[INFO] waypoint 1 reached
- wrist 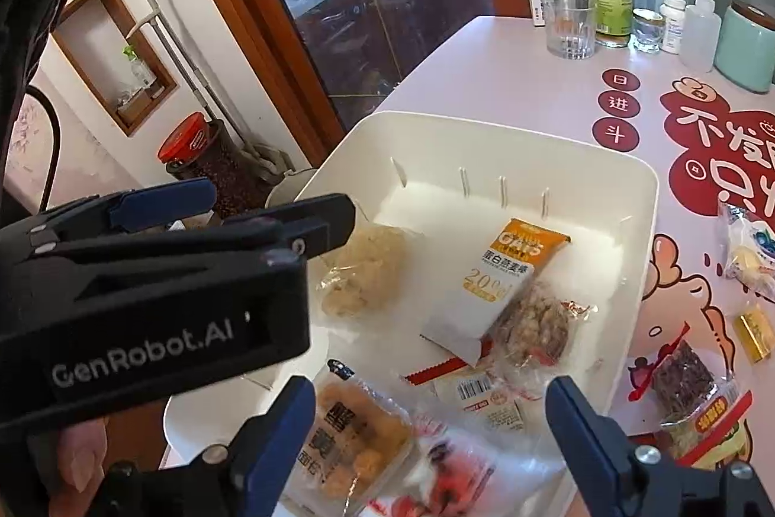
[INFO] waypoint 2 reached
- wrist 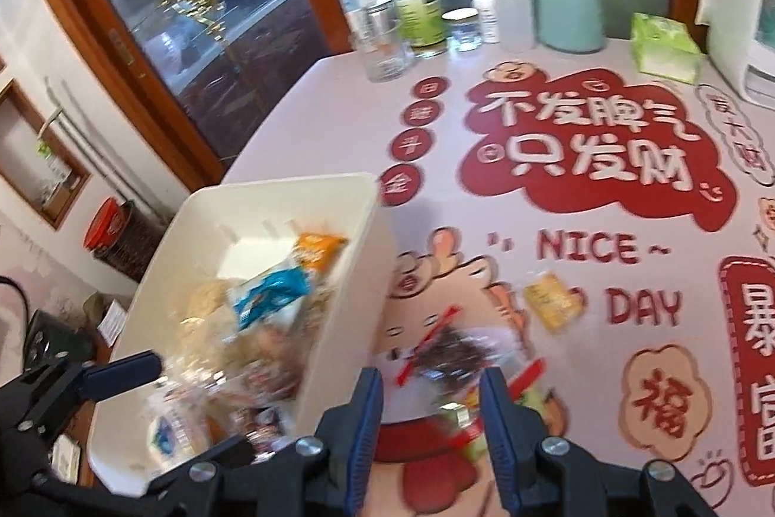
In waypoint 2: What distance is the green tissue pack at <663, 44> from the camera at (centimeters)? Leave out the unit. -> 35.0
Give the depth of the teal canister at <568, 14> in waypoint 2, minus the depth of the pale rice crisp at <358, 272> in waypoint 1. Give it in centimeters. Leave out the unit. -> 12.5
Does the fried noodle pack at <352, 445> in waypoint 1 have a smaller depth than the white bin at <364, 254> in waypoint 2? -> Yes
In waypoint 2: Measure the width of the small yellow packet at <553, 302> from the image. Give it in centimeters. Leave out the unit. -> 4.1
